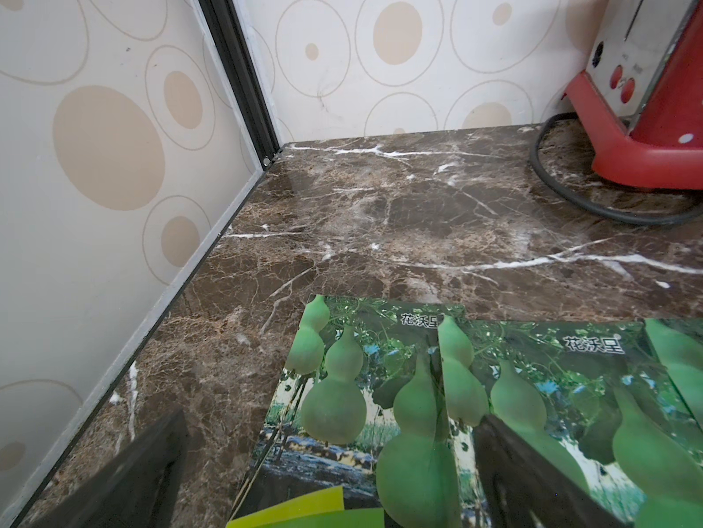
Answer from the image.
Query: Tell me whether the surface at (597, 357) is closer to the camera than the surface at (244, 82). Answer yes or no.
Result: yes
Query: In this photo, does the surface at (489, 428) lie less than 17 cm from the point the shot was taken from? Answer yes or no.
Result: yes
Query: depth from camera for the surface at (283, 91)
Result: 42.9 cm
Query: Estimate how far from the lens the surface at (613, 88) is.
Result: 26.7 cm
